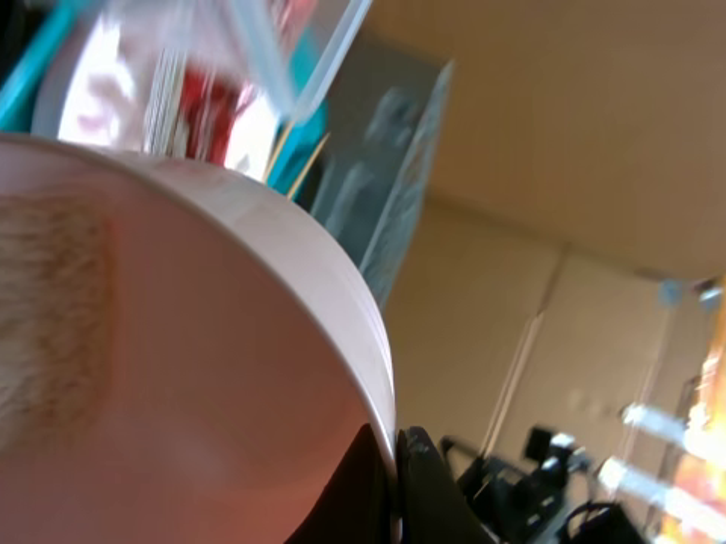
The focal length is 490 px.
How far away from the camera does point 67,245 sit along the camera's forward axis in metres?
0.126

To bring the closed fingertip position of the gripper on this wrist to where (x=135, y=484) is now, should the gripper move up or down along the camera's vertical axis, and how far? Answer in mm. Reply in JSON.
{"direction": "down", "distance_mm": 27}

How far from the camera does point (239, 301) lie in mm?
135

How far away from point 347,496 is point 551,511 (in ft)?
1.481

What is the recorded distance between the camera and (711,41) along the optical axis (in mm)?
499

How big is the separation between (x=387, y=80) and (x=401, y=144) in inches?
2.89

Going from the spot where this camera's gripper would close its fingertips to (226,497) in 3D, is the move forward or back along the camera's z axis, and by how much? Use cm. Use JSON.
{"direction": "forward", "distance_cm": 4.9}

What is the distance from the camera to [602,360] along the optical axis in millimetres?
1144

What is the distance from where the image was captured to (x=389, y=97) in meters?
0.512

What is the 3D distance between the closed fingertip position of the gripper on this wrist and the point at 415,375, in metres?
1.081

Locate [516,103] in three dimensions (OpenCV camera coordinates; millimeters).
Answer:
(233, -255, 729)

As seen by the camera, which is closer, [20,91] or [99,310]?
[99,310]

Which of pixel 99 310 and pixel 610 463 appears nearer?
pixel 99 310

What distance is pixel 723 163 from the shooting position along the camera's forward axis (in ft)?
2.211

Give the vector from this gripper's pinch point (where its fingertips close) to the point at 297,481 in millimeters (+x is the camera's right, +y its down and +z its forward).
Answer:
(-23, 24, 42)

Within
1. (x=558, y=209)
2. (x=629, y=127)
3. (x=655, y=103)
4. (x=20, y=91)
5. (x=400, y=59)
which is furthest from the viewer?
(x=558, y=209)

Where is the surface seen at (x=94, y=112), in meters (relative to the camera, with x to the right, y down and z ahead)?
(-0.096, -0.057, 0.182)

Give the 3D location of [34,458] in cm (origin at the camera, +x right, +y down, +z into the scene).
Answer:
(-8.8, 5.0, 13.6)

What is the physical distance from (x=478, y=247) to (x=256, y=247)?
1142 millimetres

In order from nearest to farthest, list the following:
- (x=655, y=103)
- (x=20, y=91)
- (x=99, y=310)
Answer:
(x=99, y=310) → (x=20, y=91) → (x=655, y=103)

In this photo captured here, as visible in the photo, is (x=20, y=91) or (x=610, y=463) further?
(x=610, y=463)

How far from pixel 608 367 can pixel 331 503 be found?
4.094 feet

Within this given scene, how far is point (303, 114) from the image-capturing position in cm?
15.0

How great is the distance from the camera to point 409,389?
1.146 metres

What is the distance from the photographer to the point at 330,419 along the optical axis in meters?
0.130

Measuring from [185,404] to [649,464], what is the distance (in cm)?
129.9

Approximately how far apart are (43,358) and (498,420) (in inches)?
44.10
